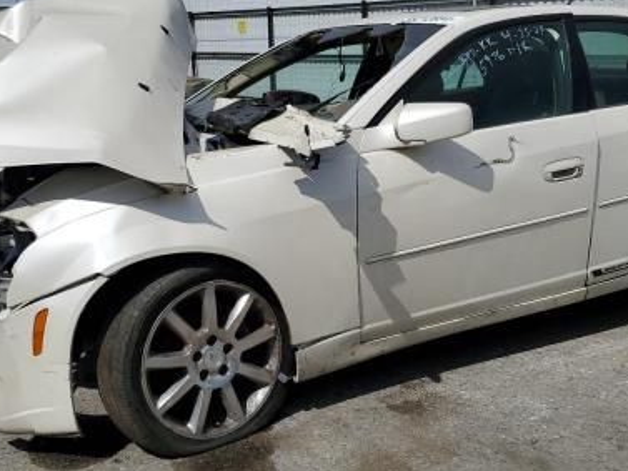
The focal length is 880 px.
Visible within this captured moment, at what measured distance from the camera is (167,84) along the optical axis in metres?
3.55

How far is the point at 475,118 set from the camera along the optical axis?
385 centimetres

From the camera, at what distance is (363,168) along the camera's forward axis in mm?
3531

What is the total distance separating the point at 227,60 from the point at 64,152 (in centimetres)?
1406

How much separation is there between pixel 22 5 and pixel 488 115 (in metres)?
2.26

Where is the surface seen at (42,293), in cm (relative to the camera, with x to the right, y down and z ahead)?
(-96, 21, 314)

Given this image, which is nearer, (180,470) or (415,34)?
(180,470)

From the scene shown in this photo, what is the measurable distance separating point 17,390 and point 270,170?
1.23 m

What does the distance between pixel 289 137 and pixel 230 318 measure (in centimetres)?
73

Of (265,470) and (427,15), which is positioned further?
(427,15)

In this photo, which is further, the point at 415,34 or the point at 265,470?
the point at 415,34

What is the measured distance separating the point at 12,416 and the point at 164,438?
1.80 feet

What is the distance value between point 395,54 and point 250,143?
2.55 feet

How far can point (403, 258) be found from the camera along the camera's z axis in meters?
3.63

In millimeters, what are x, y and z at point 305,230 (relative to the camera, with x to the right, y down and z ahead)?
(-32, -20, 3431)

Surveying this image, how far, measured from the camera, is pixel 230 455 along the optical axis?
11.1 ft

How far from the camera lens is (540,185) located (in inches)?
152

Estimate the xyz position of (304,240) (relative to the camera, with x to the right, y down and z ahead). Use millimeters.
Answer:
(-38, 19, 3433)

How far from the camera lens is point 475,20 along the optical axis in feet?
13.0

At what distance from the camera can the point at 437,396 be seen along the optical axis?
382 cm

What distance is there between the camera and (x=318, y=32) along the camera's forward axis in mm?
4677
